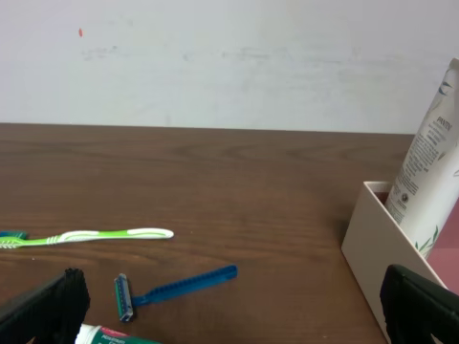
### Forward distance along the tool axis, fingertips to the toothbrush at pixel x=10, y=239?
~193 mm

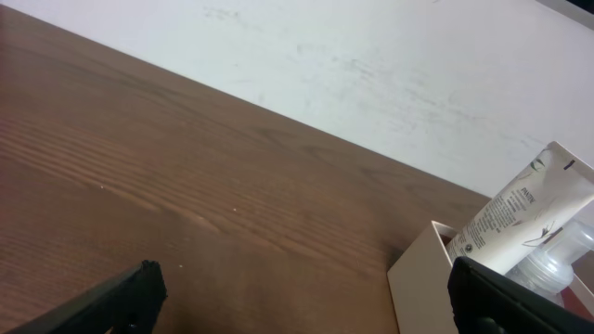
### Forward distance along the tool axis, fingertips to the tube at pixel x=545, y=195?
~124 mm

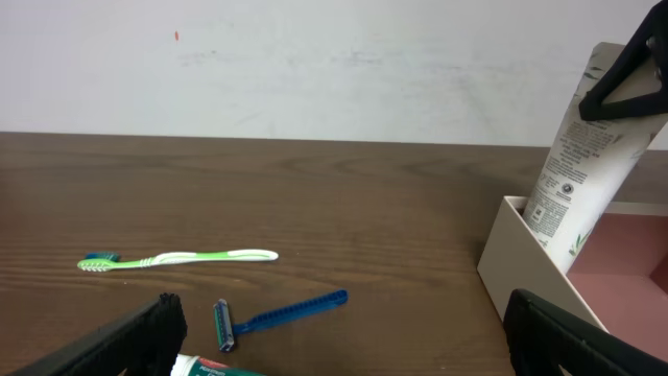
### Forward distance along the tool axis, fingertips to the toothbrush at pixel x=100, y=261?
~193 mm

